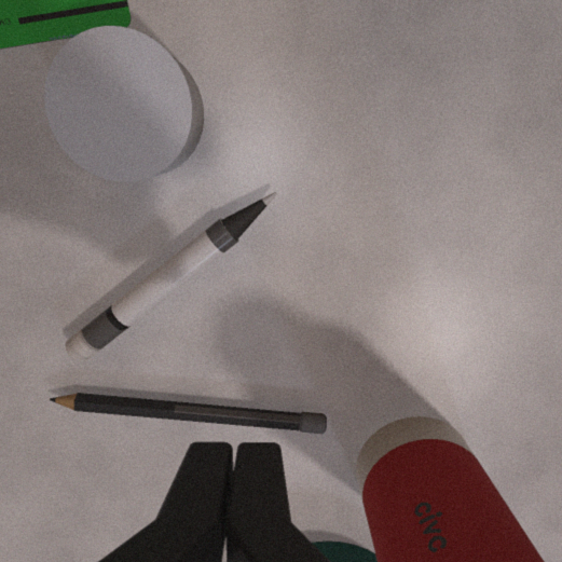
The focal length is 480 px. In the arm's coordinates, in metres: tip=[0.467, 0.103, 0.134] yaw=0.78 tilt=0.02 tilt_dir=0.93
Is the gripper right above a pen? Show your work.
Pen: at (163, 282)
Where the gripper would land: (250, 332)
Error right in the image ≈ -0.028 m
Error up in the image ≈ 0.022 m
Image right, in the arm's axes = (cos(yaw), sin(yaw)) = (cos(0.78), sin(0.78)) = (0.711, 0.703)
Image up, in the arm's axes = (-sin(yaw), cos(yaw)) = (-0.703, 0.711)
Move = error right * image right + error up * image up = -0.028 * (0.711, 0.703) + 0.022 * (-0.703, 0.711) = (-0.035, -0.004) m
Goal = tip + move = (0.467, 0.103) + (-0.035, -0.004) = (0.432, 0.099) m
Distance to move = sqrt((-0.035)^2 + (-0.004)^2) = 0.035 m
Lined up (within 0.02 m)? 0.035 >= 0.02, so no
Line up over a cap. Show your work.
Cap: at (122, 105)
Where the gripper would land: (250, 332)
Error right in the image ≈ -0.033 m
Error up in the image ≈ 0.076 m
Image right, in the arm's axes = (cos(yaw), sin(yaw)) = (cos(0.78), sin(0.78)) = (0.711, 0.703)
Image up, in the arm's axes = (-sin(yaw), cos(yaw)) = (-0.703, 0.711)
Move = error right * image right + error up * image up = -0.033 * (0.711, 0.703) + 0.076 * (-0.703, 0.711) = (-0.077, 0.031) m
Goal = tip + move = (0.467, 0.103) + (-0.077, 0.031) = (0.390, 0.134) m
Distance to move = sqrt((-0.077)^2 + 0.031^2) = 0.083 m
Lined up already (within 0.02 m)? 0.083 >= 0.02, so no
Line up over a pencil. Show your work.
Pencil: at (194, 412)
Where the gripper would land: (250, 332)
Error right in the image ≈ -0.021 m
Error up in the image ≈ -0.028 m
Image right, in the arm's axes = (cos(yaw), sin(yaw)) = (cos(0.78), sin(0.78)) = (0.711, 0.703)
Image up, in the arm's axes = (-sin(yaw), cos(yaw)) = (-0.703, 0.711)
Move = error right * image right + error up * image up = -0.021 * (0.711, 0.703) + (-0.028) * (-0.703, 0.711) = (0.005, -0.035) m
Goal = tip + move = (0.467, 0.103) + (0.005, -0.035) = (0.472, 0.068) m
Distance to move = sqrt(0.005^2 + (-0.035)^2) = 0.035 m
Lined up already (within 0.02 m)? 0.035 >= 0.02, so no
